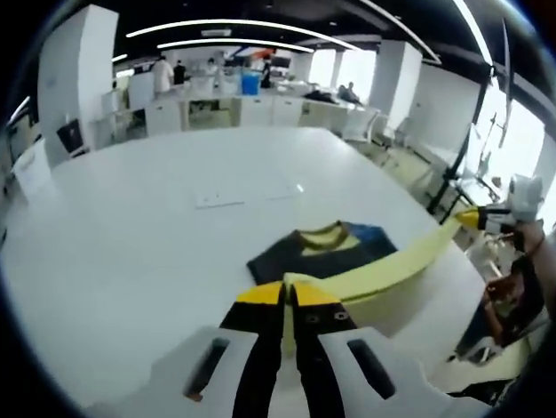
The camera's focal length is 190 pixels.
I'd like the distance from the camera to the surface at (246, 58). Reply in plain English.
421 centimetres from the camera.
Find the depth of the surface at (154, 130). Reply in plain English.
It's 167 centimetres away.
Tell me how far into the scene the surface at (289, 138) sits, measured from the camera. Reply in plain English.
The camera is 85 centimetres from the surface at (289, 138).
